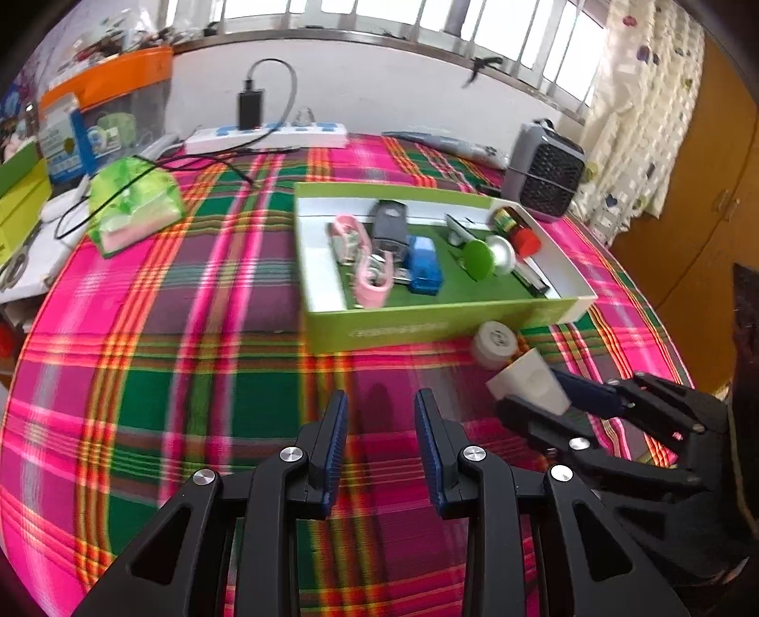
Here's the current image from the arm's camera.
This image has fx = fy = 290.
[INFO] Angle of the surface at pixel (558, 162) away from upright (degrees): 5
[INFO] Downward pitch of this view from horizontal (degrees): 47
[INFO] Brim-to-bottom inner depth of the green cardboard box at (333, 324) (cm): 3.4
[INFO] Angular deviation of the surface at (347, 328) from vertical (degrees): 1
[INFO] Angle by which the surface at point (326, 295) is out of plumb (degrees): 88
